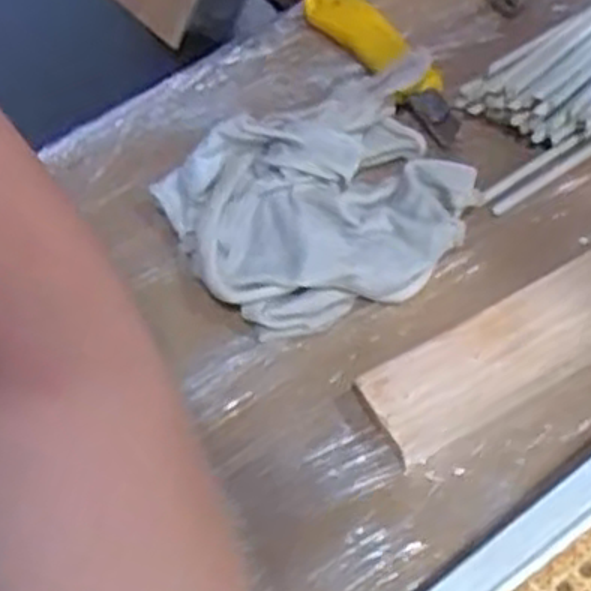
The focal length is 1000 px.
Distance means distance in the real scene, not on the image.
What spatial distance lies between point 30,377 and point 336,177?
322 millimetres

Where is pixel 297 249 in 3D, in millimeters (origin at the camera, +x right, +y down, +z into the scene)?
(2, -26, 579)

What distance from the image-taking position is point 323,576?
1.658 feet

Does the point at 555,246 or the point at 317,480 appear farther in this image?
the point at 555,246

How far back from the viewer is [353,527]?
519mm

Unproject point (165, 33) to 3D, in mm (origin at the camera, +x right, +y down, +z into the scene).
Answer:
(-93, -190, 768)

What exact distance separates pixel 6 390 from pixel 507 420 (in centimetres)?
29.3

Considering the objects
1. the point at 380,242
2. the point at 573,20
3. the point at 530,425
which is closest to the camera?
the point at 530,425

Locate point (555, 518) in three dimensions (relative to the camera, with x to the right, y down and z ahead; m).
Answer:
(0.119, 0.102, 0.445)

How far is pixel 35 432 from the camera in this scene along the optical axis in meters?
0.31

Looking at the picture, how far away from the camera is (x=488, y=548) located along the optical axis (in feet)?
1.48

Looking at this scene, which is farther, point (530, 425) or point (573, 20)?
point (573, 20)

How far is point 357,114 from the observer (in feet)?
2.08

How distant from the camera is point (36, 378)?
305 millimetres

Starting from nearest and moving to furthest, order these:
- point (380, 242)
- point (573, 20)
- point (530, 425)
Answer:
point (530, 425), point (380, 242), point (573, 20)

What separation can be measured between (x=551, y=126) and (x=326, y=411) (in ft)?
0.76

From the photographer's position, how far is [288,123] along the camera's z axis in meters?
0.62

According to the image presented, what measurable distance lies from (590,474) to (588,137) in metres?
0.25

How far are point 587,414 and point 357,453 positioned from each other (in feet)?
0.41

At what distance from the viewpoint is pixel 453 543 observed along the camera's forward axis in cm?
50.2

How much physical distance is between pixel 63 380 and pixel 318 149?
0.33 m

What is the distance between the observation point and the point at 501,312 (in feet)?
1.79
